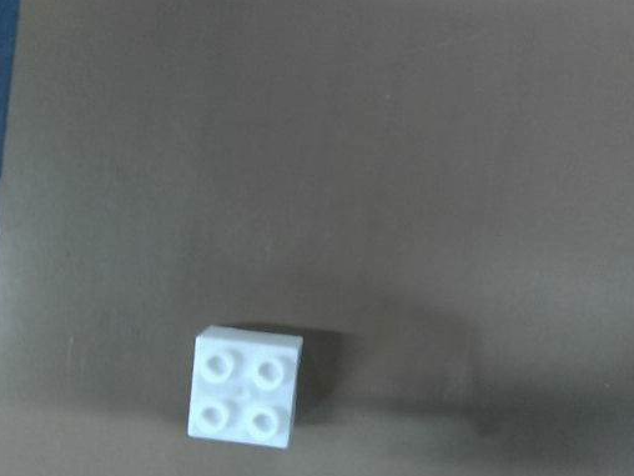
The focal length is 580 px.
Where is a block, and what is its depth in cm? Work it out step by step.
Position in the image: (243, 369)
Endpoints: (192, 380), (295, 392)
Size in pixels = sqrt((295 - 192)^2 + (392 - 380)^2) = 104 px
True size ≈ 3.2 cm
Depth = focal length * true size / size in pixels = 580 * 3.2 / 104 = 17.8 cm
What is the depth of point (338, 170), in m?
0.190
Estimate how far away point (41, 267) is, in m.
0.196
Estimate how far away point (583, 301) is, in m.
0.193
